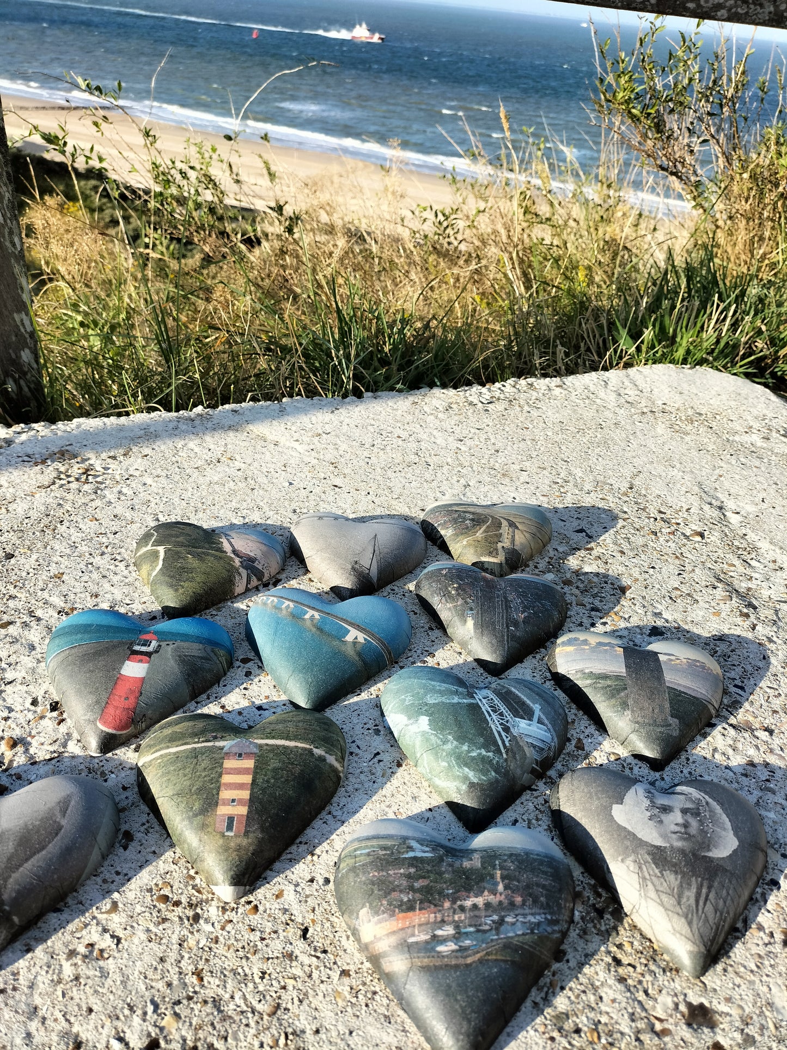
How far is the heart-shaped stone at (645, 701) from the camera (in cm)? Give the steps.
Opposite edges: (561, 636), (682, 749)
True span ~ 9.3 cm
Span in the image = sqrt((682 - 561)**2 + (749 - 636)**2) = 166 px
Focal length ~ 800 px
Depth = focal length * true span / span in the image = 800 * 9.3 / 166 = 44.8 cm
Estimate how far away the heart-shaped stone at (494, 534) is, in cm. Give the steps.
Opposite edges: (420, 527), (552, 533)
True span ~ 9.6 cm
Span in the image = sqrt((552 - 420)**2 + (533 - 527)**2) = 132 px
Depth = focal length * true span / span in the image = 800 * 9.6 / 132 = 58.2 cm
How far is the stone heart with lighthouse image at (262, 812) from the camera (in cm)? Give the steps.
Opposite edges: (137, 781), (342, 781)
True span ~ 9.8 cm
Span in the image = 342 - 137 = 205 px
Depth = focal length * true span / span in the image = 800 * 9.8 / 205 = 38.2 cm
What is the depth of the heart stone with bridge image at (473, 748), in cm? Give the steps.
Opposite edges: (399, 671), (514, 802)
True span ~ 9.0 cm
Span in the image = sqrt((514 - 399)**2 + (802 - 671)**2) = 174 px
Depth = focal length * true span / span in the image = 800 * 9.0 / 174 = 41.4 cm
